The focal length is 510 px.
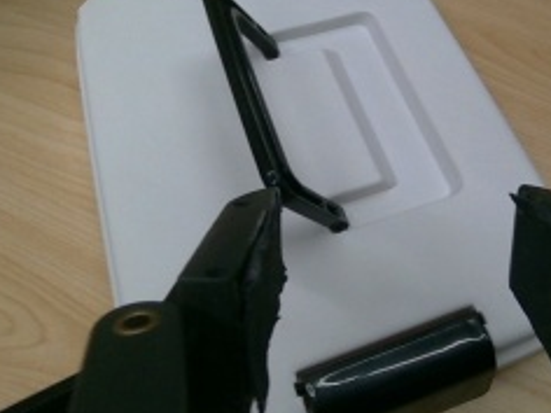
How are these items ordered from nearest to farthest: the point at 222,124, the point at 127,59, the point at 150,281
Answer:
1. the point at 150,281
2. the point at 222,124
3. the point at 127,59

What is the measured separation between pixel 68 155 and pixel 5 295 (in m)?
0.068

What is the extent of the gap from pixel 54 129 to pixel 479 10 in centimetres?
23.6

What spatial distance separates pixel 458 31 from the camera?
0.269m

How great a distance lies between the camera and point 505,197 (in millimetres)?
194

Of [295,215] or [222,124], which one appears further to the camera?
[222,124]

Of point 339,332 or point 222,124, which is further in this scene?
point 222,124

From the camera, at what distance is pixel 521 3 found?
0.274m

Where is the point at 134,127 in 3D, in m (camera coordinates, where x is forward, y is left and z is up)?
(0.229, 0.059, 0.034)

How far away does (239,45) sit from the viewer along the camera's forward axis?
0.195m

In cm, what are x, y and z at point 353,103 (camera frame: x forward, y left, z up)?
(22.5, -3.6, 4.6)

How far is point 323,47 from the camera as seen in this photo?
244 millimetres

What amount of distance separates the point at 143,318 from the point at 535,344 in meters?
0.157

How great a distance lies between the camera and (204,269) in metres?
0.076

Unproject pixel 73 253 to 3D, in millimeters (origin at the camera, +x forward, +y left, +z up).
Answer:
(235, 85, -20)

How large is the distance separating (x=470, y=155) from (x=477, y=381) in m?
0.091

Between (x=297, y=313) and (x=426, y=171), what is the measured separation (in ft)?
0.265

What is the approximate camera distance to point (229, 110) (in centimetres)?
22.7

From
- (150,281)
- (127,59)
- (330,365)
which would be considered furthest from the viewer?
(127,59)

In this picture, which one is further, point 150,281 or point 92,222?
point 92,222

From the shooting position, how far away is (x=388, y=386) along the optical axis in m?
0.163

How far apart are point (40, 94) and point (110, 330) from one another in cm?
24.0

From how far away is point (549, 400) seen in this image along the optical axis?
182 millimetres
